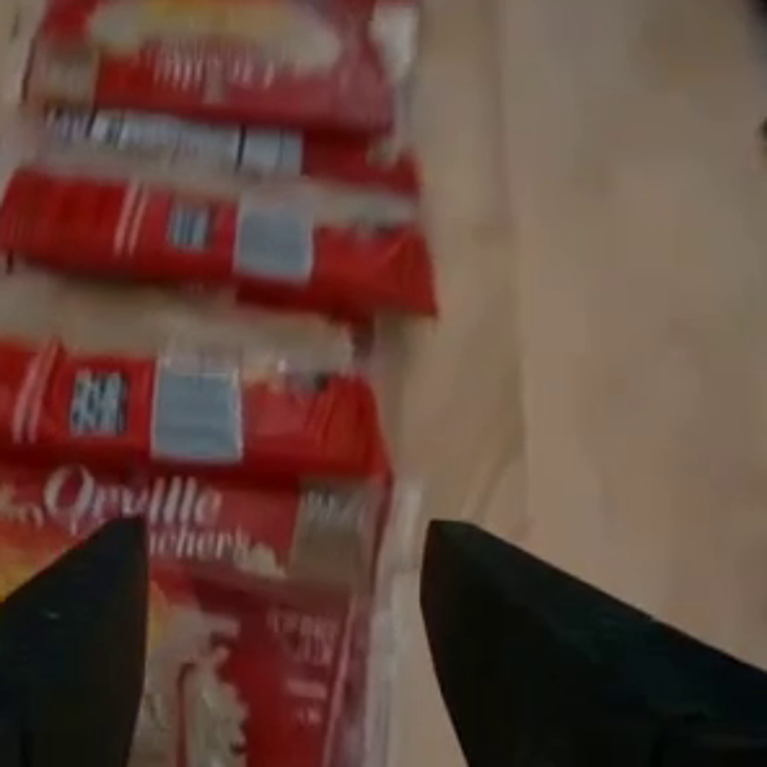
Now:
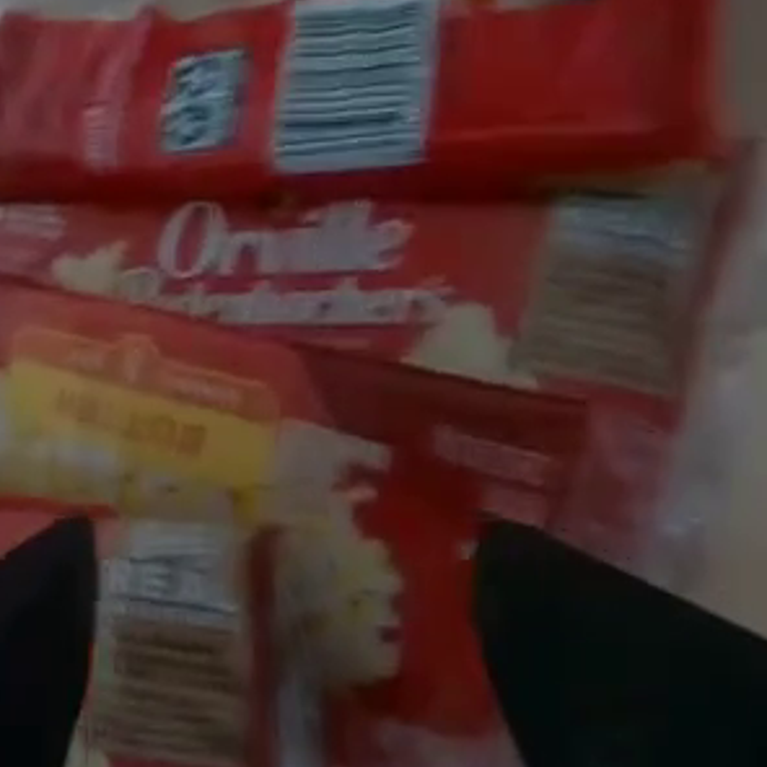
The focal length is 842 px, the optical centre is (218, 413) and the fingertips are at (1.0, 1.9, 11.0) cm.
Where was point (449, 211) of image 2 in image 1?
[243, 490]
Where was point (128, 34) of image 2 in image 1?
[43, 353]
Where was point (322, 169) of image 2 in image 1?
[180, 457]
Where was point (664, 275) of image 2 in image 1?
[359, 538]
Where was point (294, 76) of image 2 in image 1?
[161, 400]
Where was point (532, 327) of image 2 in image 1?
[296, 563]
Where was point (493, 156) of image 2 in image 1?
[277, 464]
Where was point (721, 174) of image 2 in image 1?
[382, 488]
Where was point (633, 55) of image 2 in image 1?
[343, 424]
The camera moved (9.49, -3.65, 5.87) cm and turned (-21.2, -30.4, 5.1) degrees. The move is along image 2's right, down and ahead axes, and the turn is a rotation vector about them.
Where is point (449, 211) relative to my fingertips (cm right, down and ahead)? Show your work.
Match in image 1: (243, 490)
Lens distortion: small
With the camera's turn undone = (243, 490) rotated by (21.2, 30.4, -5.1) degrees = (757, 121)
Parallax in x = 757 - 449 = 308 px
Pixels from centre = 757 - 218 = 539 px
Depth = (focal length * move right - pixels from centre * move ahead) / parallax = (842 * 9.49 - 539 * 5.87) / 308 = (7990.58 - 3163.93) / 308 = 4826.65 / 308 = 15.7 cm
Right of the camera = (x - centre x) * depth / focal length = (449 - 218) * 15.7 / 842 = 4.3 cm
Down from the camera = (y - centre y) * depth / focal length = (211 - 413) * 15.7 / 842 = -3.8 cm
From the fingertips = (right, down, depth) - fingertips = (4.3, -3.8, 15.7) - (1.0, 1.9, 11.0) = (3.3, -5.7, 4.7) cm
If I closed now, would that point be between the fingertips? no
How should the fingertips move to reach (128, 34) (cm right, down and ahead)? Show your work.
Match in image 1: (43, 353)
Lens distortion: small
With the camera's turn undone = (43, 353) rotated by (21.2, 30.4, -5.1) degrees = (492, -3)
Parallax in x = 492 - 128 = 364 px
Pixels from centre = 492 - 218 = 274 px
Depth = (focal length * move right - pixels from centre * move ahead) / parallax = (842 * 9.49 - 274 * 5.87) / 364 = (7990.58 - 1608.38) / 364 = 6382.2 / 364 = 17.5 cm
Right of the camera = (x - centre x) * depth / focal length = (128 - 218) * 17.5 / 842 = -1.9 cm
Down from the camera = (y - centre y) * depth / focal length = (34 - 413) * 17.5 / 842 = -7.9 cm
From the fingertips = (right, down, depth) - fingertips = (-1.9, -7.9, 17.5) - (1.0, 1.9, 11.0) = (-2.9, -9.8, 6.5) cm
If I closed now, would that point be between the fingertips? no
